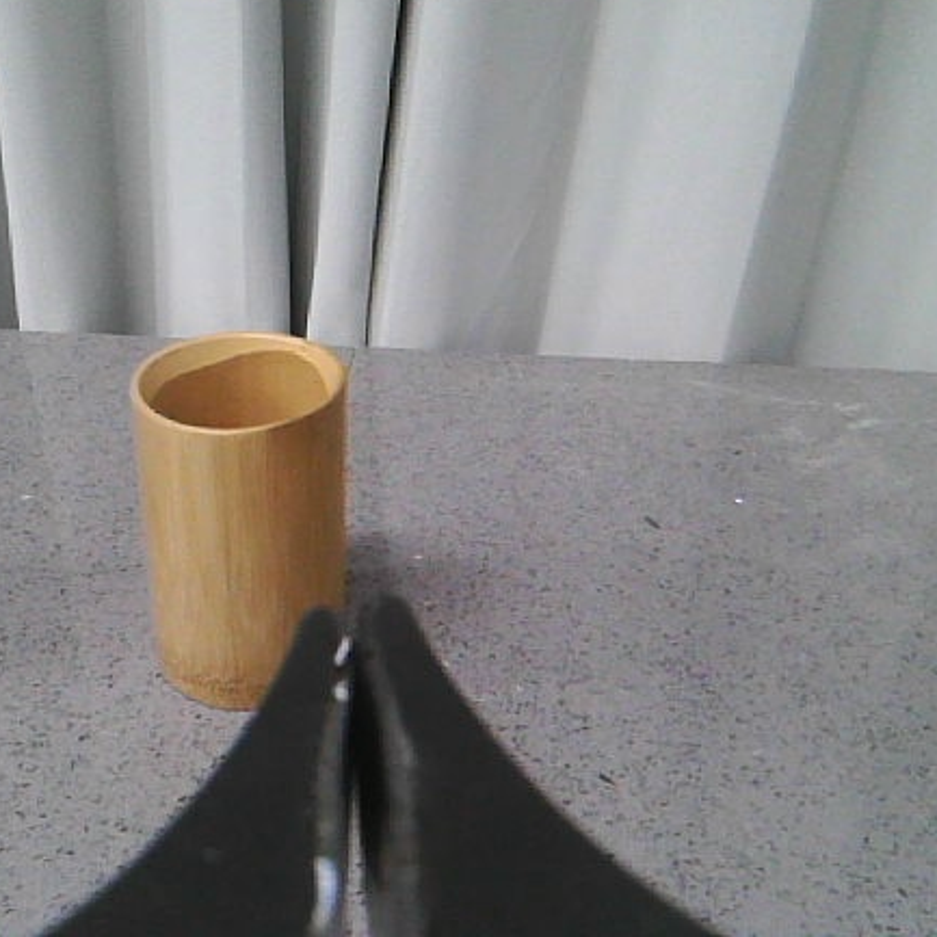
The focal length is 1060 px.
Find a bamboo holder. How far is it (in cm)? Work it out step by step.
Pixel: (236, 412)
Endpoints: (239, 334), (239, 706)
Apparent size = 706 − 334 = 372 px
True size ≈ 14.7 cm
Distance from the camera = focal length × true size / apparent size = 1060 × 14.7 / 372 = 41.9 cm
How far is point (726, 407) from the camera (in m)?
0.649
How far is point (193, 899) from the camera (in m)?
0.064
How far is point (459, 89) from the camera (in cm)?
63.6
